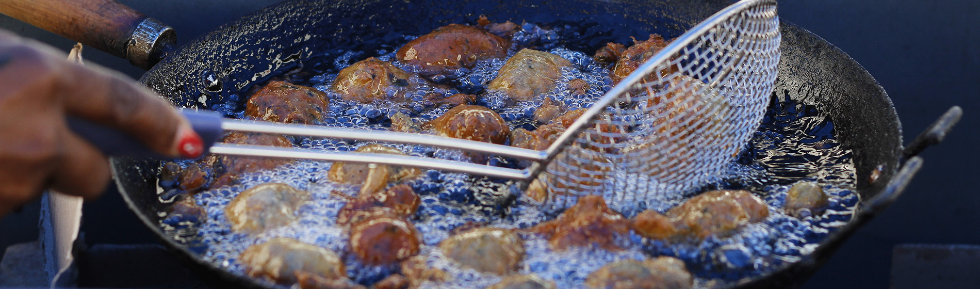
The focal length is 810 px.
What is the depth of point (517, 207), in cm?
44.7
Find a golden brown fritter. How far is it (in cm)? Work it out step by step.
Pixel: (703, 217)
Edge pixels: (633, 228), (767, 206)
Span in pixels = √((767 − 633)² + (228 − 206)²) = 136 px
Physical span ≈ 7.0 cm
Distance from the camera = focal length × physical span ÷ span in pixels = 810 × 7.0 ÷ 136 = 41.7 cm
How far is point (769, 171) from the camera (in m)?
0.48
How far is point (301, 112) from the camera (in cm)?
51.9
